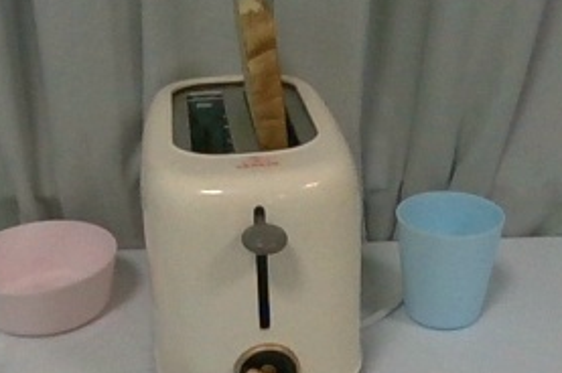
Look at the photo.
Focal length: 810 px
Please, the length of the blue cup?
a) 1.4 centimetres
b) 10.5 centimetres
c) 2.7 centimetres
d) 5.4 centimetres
b
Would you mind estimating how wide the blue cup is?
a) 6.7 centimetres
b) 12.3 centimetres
a
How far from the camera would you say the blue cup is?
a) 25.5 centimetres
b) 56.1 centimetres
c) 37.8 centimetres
b
